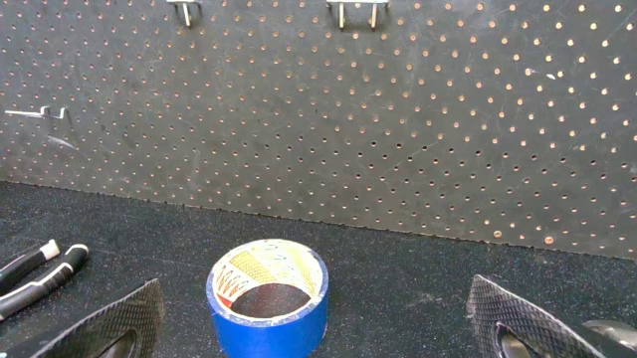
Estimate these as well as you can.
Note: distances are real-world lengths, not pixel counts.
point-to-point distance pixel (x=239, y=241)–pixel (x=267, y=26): 22.5cm
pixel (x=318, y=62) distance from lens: 31.6cm
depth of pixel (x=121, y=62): 35.9cm
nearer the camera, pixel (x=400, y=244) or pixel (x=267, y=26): pixel (x=267, y=26)
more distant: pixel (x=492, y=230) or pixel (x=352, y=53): pixel (x=492, y=230)
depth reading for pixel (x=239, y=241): 36.3cm
